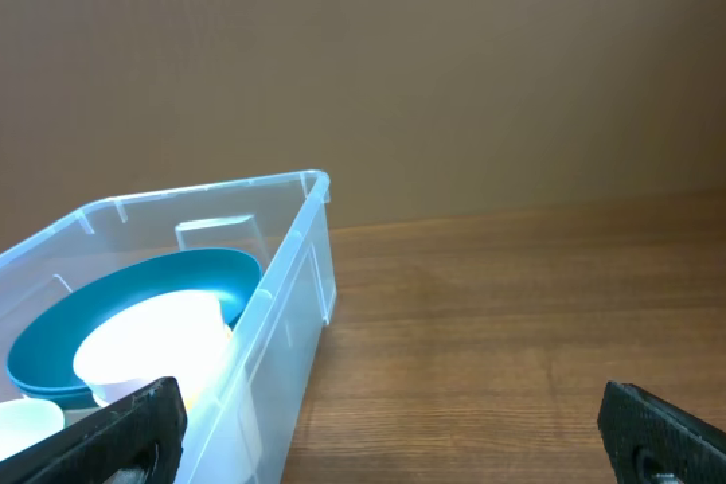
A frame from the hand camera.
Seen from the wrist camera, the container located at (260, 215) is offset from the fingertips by 0.158 m left.
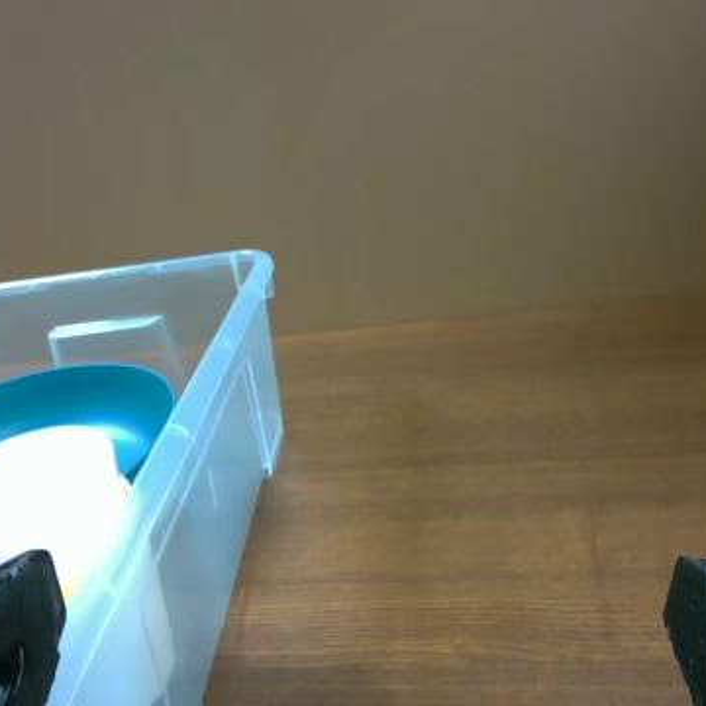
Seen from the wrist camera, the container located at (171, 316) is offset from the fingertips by 0.158 m left.
